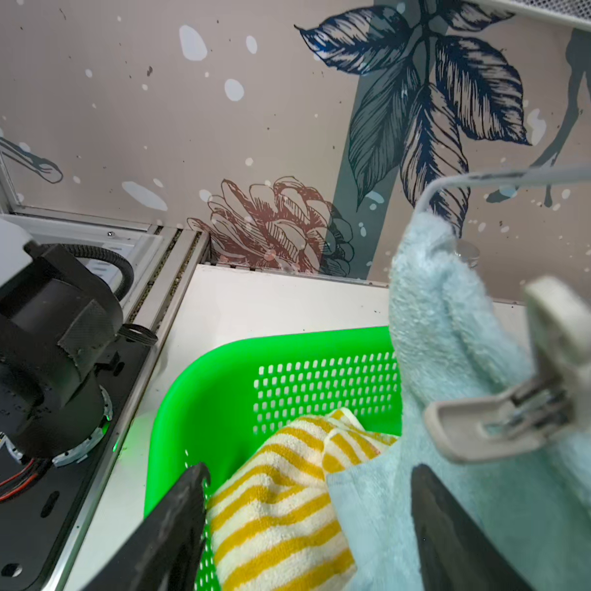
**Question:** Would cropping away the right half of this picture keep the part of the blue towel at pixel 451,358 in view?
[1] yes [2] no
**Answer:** 2

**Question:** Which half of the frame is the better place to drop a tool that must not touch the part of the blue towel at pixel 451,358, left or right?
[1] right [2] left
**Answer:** 2

